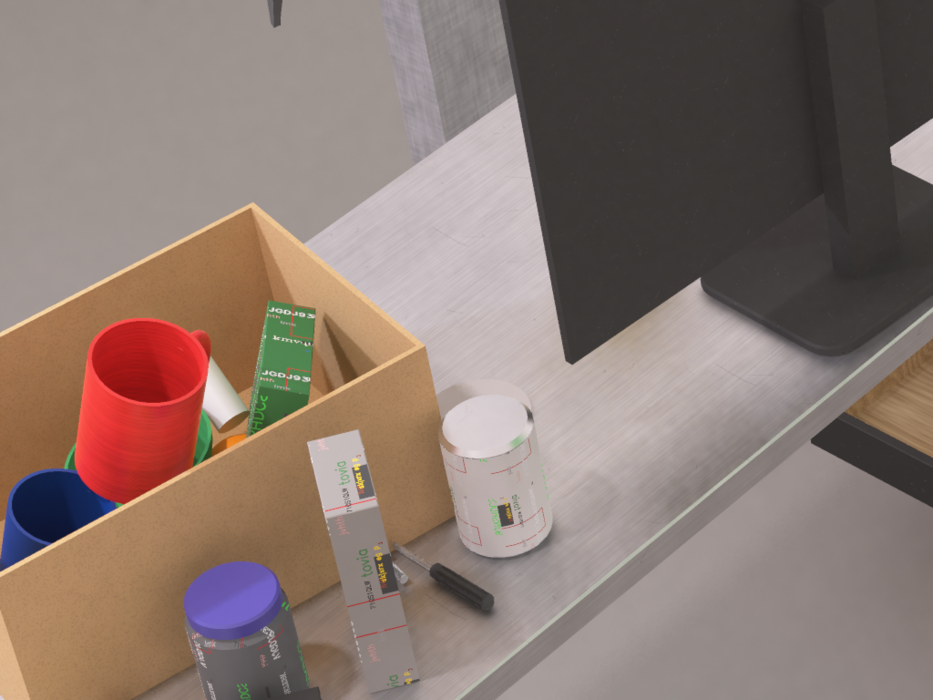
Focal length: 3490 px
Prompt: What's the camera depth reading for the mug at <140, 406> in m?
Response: 2.55

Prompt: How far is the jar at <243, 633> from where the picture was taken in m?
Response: 2.54

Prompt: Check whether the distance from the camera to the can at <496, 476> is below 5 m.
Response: yes

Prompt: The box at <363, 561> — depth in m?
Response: 2.53

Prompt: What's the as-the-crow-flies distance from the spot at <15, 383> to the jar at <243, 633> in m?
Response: 0.36

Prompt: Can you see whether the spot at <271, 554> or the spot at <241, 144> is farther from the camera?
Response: spot at <241, 144>

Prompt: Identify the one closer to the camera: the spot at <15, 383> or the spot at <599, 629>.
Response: spot at <15, 383>

